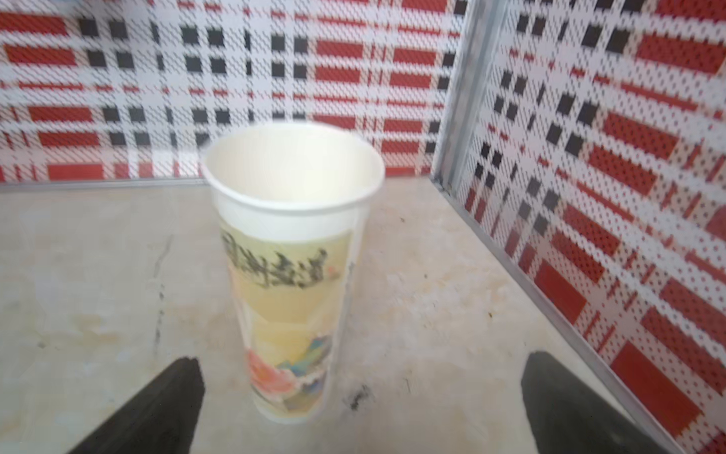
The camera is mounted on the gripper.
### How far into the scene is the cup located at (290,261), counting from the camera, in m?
0.149

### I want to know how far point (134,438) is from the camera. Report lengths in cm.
7.3

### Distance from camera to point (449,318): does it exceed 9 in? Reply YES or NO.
YES.

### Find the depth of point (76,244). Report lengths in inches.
13.6

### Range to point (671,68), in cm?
28.7

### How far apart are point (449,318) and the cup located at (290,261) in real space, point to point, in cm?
22.8

